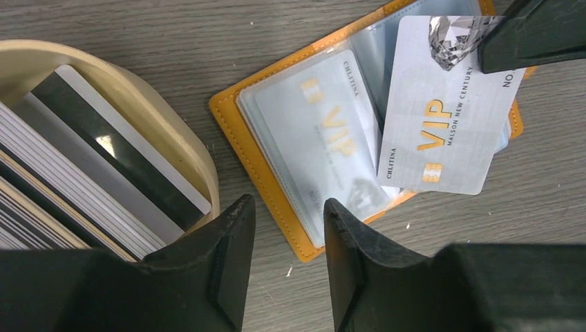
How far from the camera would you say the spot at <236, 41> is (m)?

Approximately 0.14 meters

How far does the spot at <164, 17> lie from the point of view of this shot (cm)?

Approximately 13 centimeters

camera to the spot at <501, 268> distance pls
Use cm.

Approximately 3 centimeters

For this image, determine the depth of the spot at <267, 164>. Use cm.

Approximately 15 centimeters

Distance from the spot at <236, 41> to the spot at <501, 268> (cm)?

Approximately 14 centimeters

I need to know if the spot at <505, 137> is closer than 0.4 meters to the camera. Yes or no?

Yes

